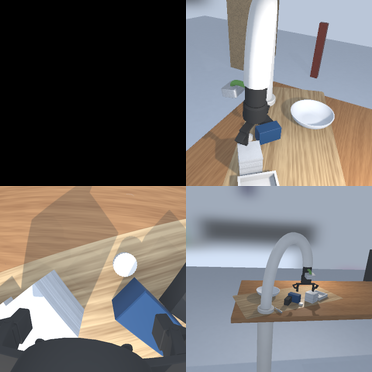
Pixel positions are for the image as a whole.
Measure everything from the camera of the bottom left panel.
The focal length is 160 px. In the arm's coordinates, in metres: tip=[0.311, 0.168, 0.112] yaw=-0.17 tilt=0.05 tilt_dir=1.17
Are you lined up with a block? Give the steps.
Block: pixel (139, 312)
Going straight down, the gripper lands at: (94, 291)
Error right in the picture ≈ 0.041 m
Error up in the picture ≈ -0.001 m
Picture right, in the arm's axes = (cos(yaw), sin(yaw)) = (cos(-0.17), sin(-0.17)) = (0.986, -0.169)
Picture up, in the arm's axes = (-sin(yaw), cos(yaw)) = (0.169, 0.986)
Move = error right × picture right + error up × picture up = 0.041 × (0.986, -0.169) + (-0.001) × (0.169, 0.986) = (0.040, -0.008) m
New position = tip + move = (0.311, 0.168) + (0.040, -0.008) = (0.351, 0.160) m
Length of the move = √(0.040² + (-0.008)²) = 0.041 m
Lined up (within 0.02 m)? 0.041 ≥ 0.02, so no
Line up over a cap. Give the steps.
Cap: pixel (124, 264)
Going straight down, the gripper lands at: (94, 291)
Error right in the picture ≈ 0.031 m
Error up in the picture ≈ 0.035 m
Picture right, in the arm's axes = (cos(yaw), sin(yaw)) = (cos(-0.17), sin(-0.17)) = (0.986, -0.169)
Picture up, in the arm's axes = (-sin(yaw), cos(yaw)) = (0.169, 0.986)
Move = error right × picture right + error up × picture up = 0.031 × (0.986, -0.169) + 0.035 × (0.169, 0.986) = (0.036, 0.029) m
New position = tip + move = (0.311, 0.168) + (0.036, 0.029) = (0.347, 0.197) m
Length of the move = √(0.036² + 0.029²) = 0.046 m
Lined up before the move (within 0.02 m)? 0.046 ≥ 0.02, so no
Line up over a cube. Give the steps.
Cube: pixel (48, 310)
Going straight down, the gripper lands at: (94, 291)
Error right in the picture ≈ -0.037 m
Error up in the picture ≈ 0.002 m
Picture right, in the arm's axes = (cos(yaw), sin(yaw)) = (cos(-0.17), sin(-0.17)) = (0.986, -0.169)
Picture up, in the arm's axes = (-sin(yaw), cos(yaw)) = (0.169, 0.986)
Move = error right × picture right + error up × picture up = -0.037 × (0.986, -0.169) + 0.002 × (0.169, 0.986) = (-0.036, 0.008) m
New position = tip + move = (0.311, 0.168) + (-0.036, 0.008) = (0.275, 0.176) m
Length of the move = √((-0.036)² + 0.008²) = 0.037 m
Lined up before the move (within 0.02 m)? 0.037 ≥ 0.02, so no
